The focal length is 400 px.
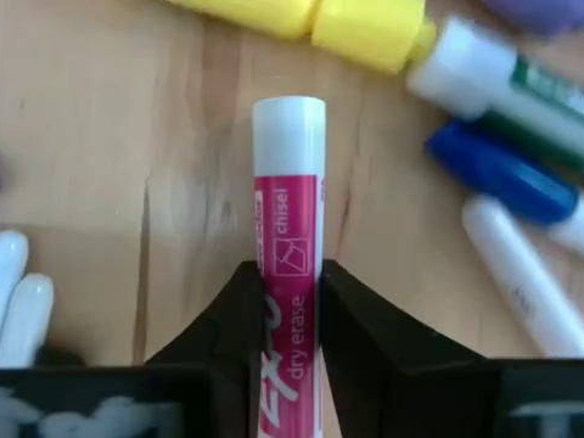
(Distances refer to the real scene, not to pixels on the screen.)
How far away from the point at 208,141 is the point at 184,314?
0.048 meters

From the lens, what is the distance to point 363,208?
110 mm

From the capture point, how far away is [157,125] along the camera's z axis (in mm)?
105

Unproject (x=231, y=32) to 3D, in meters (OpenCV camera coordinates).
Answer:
(-0.016, -0.050, 0.104)

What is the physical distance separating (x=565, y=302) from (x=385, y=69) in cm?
7.5

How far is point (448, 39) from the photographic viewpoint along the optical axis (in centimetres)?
9.2

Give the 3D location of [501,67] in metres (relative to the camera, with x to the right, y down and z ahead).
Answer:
(0.047, -0.034, 0.093)

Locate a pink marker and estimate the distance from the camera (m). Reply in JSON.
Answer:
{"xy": [288, 231], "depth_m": 0.091}

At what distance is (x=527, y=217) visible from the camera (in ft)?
0.347

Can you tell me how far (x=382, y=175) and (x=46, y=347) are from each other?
105 mm

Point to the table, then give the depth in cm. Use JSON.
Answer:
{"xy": [54, 73], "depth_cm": 10.2}

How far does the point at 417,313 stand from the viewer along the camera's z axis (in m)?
0.113

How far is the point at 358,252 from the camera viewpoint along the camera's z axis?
0.111m

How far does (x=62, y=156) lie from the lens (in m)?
0.104

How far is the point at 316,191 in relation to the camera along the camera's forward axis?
92mm

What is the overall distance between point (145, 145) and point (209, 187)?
2.1cm
